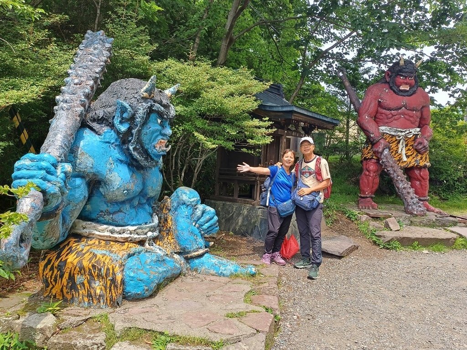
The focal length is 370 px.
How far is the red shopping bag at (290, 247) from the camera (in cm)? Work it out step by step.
Opposite edges: (291, 234), (290, 258)
Actual size ≈ 36.8 cm
Apparent size = √((291 − 290)² + (258 − 234)²) = 24 px
Distance = focal length × actual size ÷ apparent size = 370 × 36.8 ÷ 24 = 567.3 cm
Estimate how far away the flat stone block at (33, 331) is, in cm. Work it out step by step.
Opposite edges: (15, 330), (55, 330)
Actual size ≈ 30.9 cm
Apparent size = 55 − 15 = 40 px
Distance = focal length × actual size ÷ apparent size = 370 × 30.9 ÷ 40 = 285.8 cm
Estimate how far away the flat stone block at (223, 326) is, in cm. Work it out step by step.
Opposite edges: (207, 327), (238, 331)
Actual size ≈ 24.1 cm
Apparent size = √((238 − 207)² + (331 − 327)²) = 31 px
Distance = focal length × actual size ÷ apparent size = 370 × 24.1 ÷ 31 = 287.6 cm
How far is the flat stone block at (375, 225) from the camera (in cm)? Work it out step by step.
Opposite edges: (369, 222), (384, 227)
Actual size ≈ 34.4 cm
Apparent size = √((384 − 369)² + (227 − 222)²) = 16 px
Distance = focal length × actual size ÷ apparent size = 370 × 34.4 ÷ 16 = 795.5 cm
